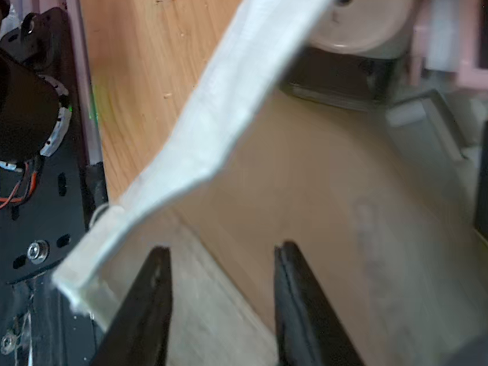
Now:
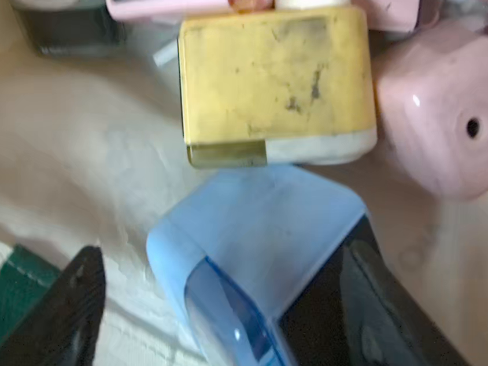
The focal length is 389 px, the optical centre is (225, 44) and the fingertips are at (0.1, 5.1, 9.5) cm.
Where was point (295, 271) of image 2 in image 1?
out of view
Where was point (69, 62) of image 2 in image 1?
[315, 107]
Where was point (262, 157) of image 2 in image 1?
out of view
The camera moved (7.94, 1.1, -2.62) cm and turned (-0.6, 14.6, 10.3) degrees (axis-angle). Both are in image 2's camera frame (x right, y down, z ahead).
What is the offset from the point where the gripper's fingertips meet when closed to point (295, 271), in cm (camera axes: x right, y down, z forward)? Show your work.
Same point in image 1: out of view, so can't triangulate
Estimated depth ≈ 12.6 cm
Right of the camera ≈ 2.3 cm
Down from the camera ≈ 6.9 cm
Offset = (right, down, depth) − fingertips = (2.3, 6.9, 12.6) − (0.1, 5.1, 9.5) = (2.2, 1.8, 3.1) cm
Between the fingers? no
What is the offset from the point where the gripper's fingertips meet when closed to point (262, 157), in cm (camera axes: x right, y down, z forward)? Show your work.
Same point in image 1: out of view, so can't triangulate
Estimated depth ≈ 16.3 cm
Right of the camera ≈ 1.6 cm
Down from the camera ≈ 4.4 cm
Offset = (right, down, depth) − fingertips = (1.6, 4.4, 16.3) − (0.1, 5.1, 9.5) = (1.5, -0.7, 6.8) cm
Between the fingers? no
